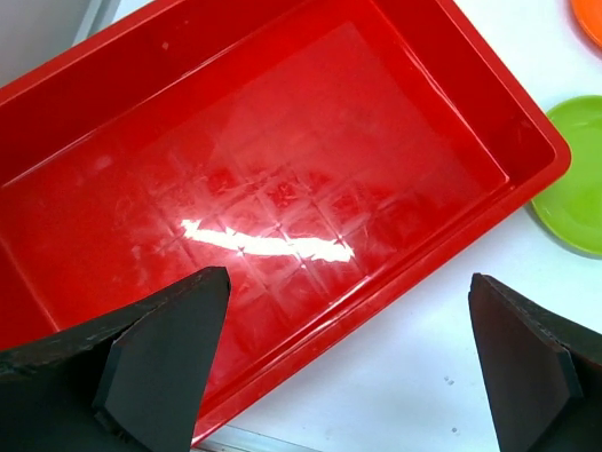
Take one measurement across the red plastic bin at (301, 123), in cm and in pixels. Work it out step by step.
Real size ≈ 28.3 cm
Opposite edges: (119, 23), (346, 335)
Size in the image = √((346 − 119)² + (335 − 23)²) = 386 px
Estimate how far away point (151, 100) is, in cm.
40.0
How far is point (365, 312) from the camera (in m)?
0.317
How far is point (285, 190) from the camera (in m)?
0.395
